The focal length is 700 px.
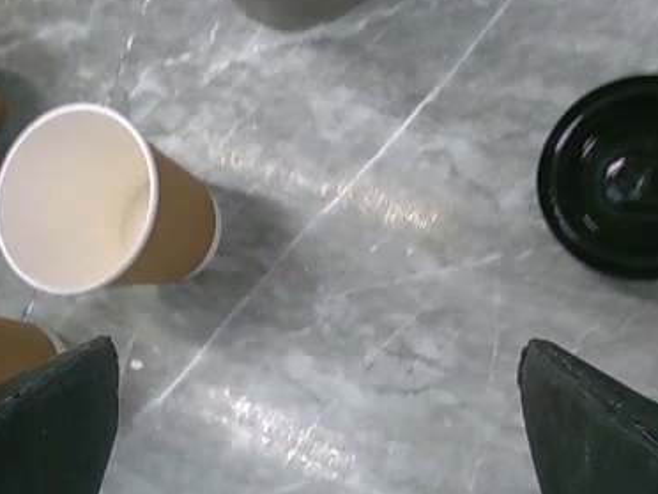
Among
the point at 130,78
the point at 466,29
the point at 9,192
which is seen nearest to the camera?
the point at 9,192

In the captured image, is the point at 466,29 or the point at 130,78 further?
the point at 130,78

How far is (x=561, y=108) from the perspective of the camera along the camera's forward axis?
0.347m

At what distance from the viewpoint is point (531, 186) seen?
347 mm

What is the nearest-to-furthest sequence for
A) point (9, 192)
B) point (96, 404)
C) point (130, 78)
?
1. point (96, 404)
2. point (9, 192)
3. point (130, 78)

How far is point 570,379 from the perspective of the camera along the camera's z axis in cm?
11.7

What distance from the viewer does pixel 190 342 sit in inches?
15.58

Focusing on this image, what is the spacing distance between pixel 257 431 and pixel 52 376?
0.890 feet

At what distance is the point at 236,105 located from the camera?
0.405 metres

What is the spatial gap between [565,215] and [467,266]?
5.9 cm

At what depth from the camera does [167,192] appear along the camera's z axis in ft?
1.046

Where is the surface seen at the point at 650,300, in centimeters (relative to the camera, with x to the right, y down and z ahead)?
(15.1, 2.5, 32.3)

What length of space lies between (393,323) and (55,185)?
0.608 feet

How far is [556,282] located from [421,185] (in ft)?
0.276

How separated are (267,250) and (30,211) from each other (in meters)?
0.122

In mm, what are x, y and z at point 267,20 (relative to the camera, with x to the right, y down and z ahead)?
(-34, -127, 395)

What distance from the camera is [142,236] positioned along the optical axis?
0.306 m

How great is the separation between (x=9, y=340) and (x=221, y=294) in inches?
4.52

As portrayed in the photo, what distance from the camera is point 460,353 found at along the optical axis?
0.348 m

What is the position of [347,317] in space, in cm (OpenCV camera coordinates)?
(1.0, 3.8, 36.8)

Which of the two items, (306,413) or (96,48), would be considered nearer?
(306,413)

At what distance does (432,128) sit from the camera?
14.42 inches
